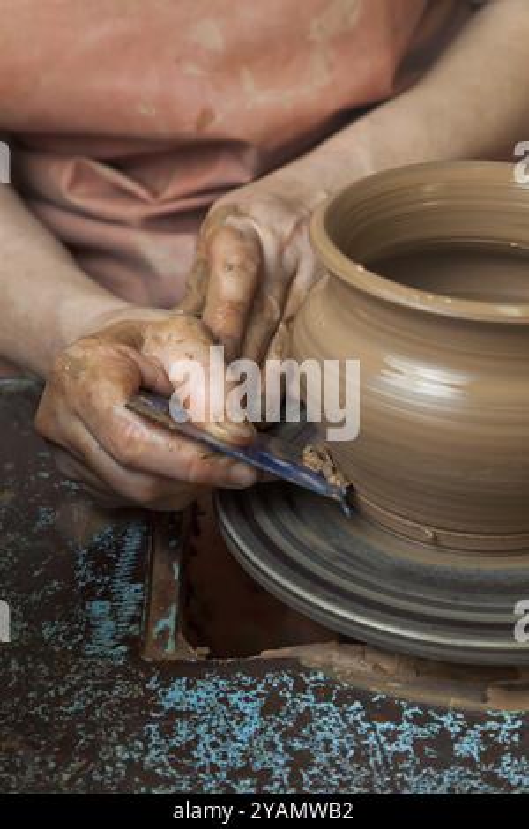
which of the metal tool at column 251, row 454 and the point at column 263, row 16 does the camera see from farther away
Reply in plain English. My answer is the point at column 263, row 16.
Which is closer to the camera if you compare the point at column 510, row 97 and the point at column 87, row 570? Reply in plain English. The point at column 87, row 570 is closest.
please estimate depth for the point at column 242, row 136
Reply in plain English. That's 45.1 in.
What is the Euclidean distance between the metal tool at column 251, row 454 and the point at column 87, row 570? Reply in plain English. Straight line: 4.2 in.
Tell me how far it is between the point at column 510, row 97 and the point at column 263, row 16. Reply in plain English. 7.8 in or so.
